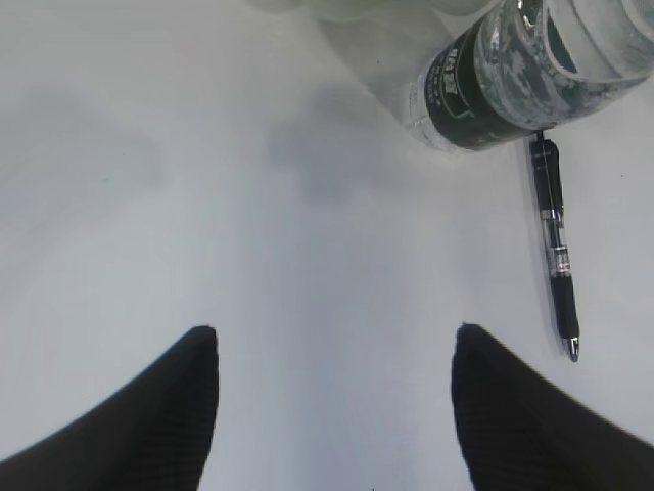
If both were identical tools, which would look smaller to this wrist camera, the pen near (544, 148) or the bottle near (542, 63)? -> the pen
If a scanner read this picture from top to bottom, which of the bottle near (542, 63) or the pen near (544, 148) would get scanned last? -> the pen
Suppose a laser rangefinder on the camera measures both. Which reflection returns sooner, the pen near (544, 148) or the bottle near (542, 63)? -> the bottle
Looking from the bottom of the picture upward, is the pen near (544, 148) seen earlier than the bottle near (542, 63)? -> yes
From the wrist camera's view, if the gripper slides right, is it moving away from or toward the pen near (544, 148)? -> toward
